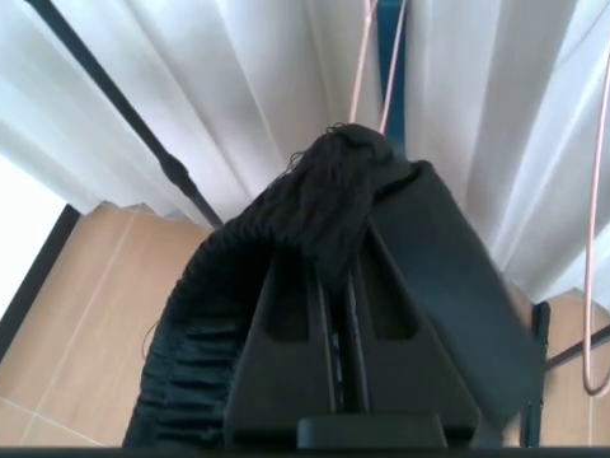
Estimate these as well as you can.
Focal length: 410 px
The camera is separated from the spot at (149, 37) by 674 millimetres.
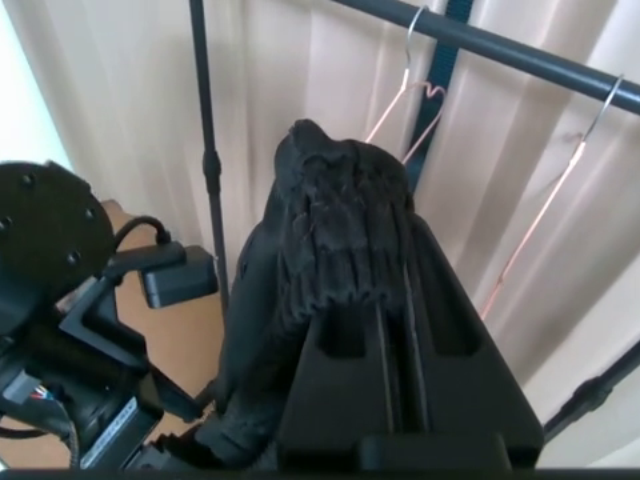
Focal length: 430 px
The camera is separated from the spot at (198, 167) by 1228 millimetres.
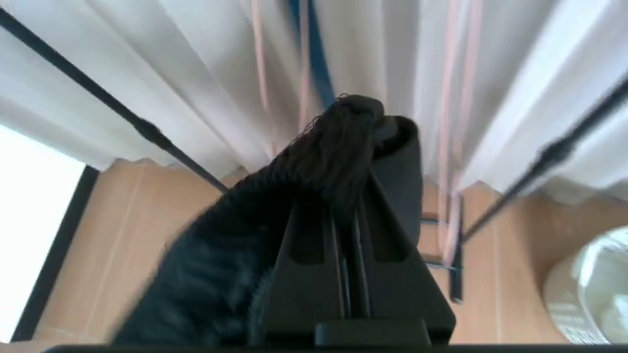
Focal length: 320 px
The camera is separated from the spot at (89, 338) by 1339 millimetres.
